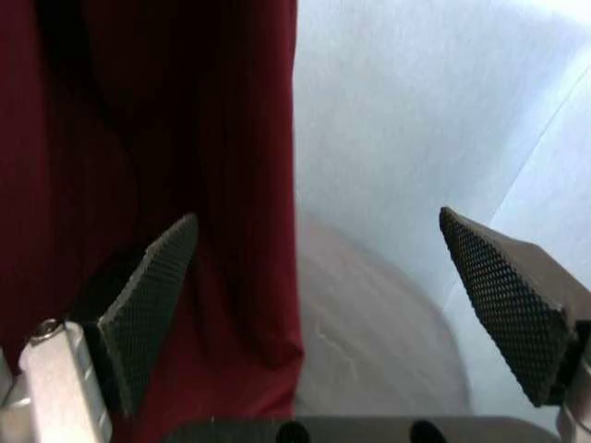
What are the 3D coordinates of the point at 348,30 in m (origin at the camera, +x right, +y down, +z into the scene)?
(0.089, -0.229, 0.472)

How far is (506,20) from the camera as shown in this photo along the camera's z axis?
0.400 m

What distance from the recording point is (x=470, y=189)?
490 mm

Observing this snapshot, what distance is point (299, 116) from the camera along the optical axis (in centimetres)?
54.0

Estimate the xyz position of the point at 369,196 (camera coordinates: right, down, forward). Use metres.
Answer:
(0.143, -0.038, 0.552)

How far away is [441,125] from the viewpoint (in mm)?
477

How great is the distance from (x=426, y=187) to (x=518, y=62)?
0.180 metres

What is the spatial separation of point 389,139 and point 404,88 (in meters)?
0.066

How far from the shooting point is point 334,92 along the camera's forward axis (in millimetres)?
511

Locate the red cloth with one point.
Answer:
(148, 137)

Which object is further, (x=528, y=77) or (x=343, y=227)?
(x=343, y=227)

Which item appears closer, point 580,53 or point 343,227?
point 580,53

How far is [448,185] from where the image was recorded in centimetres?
50.0

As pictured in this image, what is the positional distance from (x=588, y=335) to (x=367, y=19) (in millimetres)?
468

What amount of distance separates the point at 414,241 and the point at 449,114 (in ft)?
0.576

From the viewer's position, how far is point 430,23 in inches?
17.07

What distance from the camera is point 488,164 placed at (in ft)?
1.549
